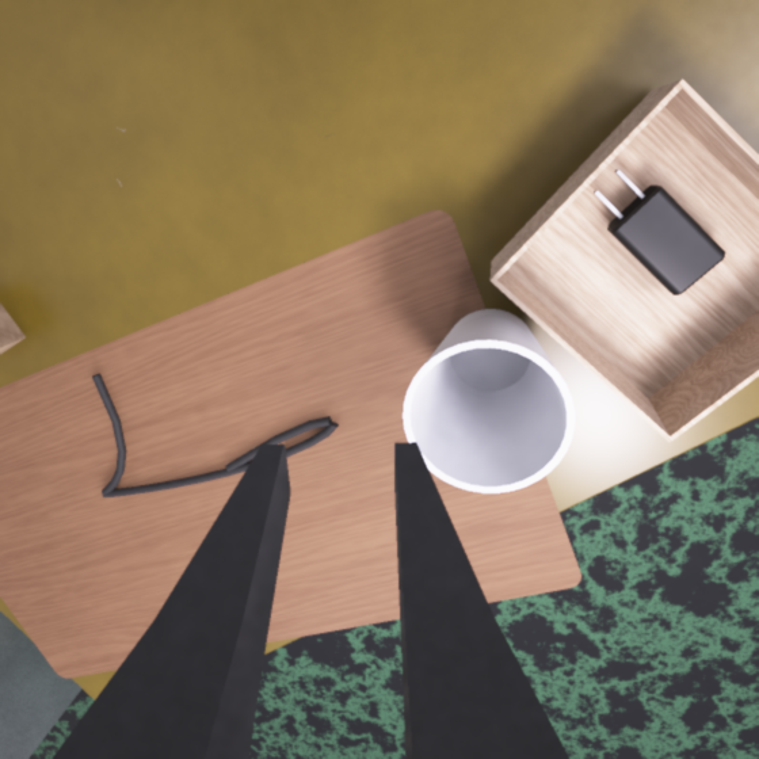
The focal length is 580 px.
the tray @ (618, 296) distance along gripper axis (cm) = 16.9
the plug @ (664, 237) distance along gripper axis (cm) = 15.3
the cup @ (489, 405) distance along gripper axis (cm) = 15.4
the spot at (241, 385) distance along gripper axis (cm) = 20.3
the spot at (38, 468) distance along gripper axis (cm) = 22.4
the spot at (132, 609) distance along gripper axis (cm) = 19.3
